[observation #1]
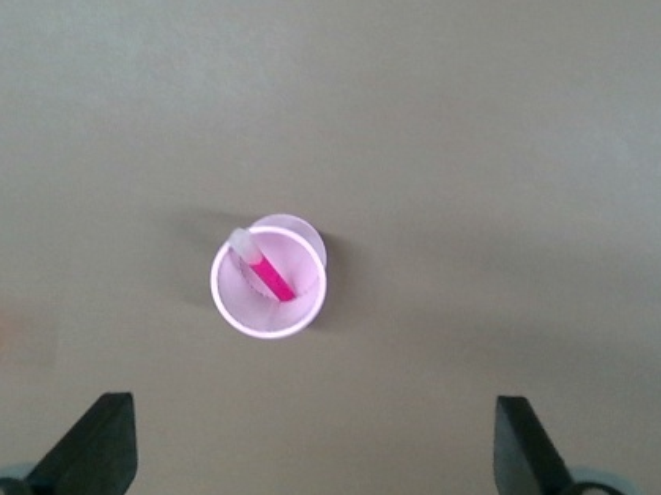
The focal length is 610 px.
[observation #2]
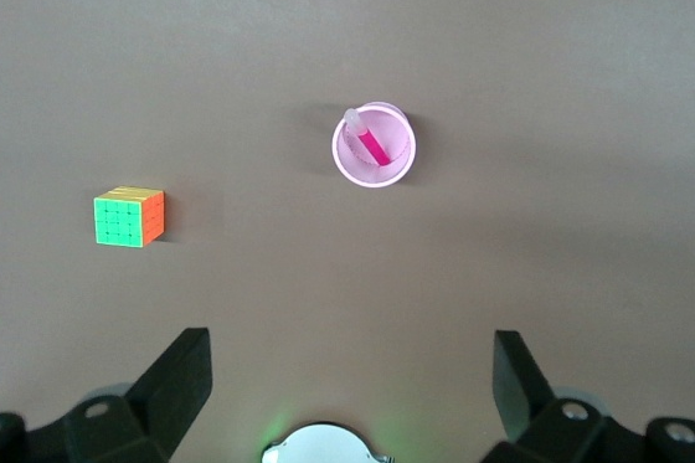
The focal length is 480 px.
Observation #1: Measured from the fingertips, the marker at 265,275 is thirty-five centimetres away.
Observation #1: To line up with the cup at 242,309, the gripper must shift left.
